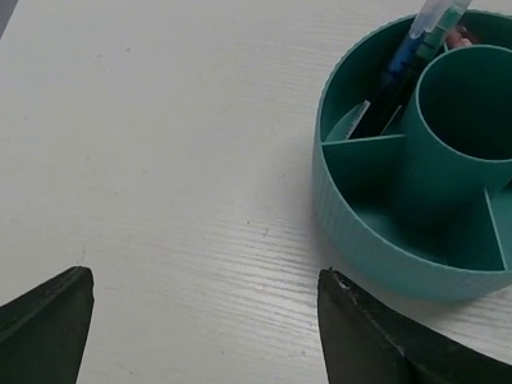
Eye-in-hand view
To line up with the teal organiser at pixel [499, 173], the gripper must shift right.
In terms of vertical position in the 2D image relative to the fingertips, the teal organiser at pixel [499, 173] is further up.
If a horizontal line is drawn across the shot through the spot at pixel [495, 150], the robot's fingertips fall below it.
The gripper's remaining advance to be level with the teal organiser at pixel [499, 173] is 77 millimeters.
